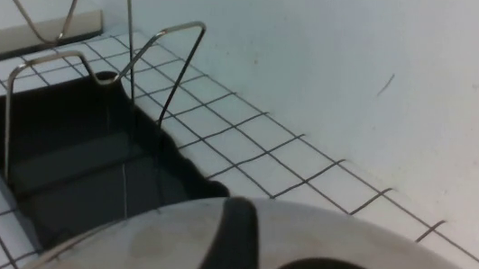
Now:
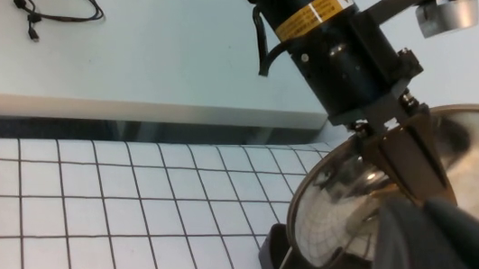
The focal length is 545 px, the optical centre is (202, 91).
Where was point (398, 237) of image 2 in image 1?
on the gripper
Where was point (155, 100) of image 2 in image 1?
out of view
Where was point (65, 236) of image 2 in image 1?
out of view
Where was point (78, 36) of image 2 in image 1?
out of view
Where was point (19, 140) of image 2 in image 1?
out of view
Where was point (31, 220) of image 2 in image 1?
out of view
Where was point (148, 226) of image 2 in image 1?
out of view
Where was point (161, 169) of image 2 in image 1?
out of view
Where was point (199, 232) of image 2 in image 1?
out of view
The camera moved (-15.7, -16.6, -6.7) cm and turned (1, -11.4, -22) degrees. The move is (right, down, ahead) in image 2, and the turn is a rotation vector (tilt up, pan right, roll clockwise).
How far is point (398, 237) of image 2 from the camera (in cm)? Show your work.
In image 1: it moves with the camera, so can't triangulate
Depth ≈ 10.2 cm
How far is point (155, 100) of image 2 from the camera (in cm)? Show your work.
In image 1: out of view, so can't triangulate
Depth ≈ 66.9 cm
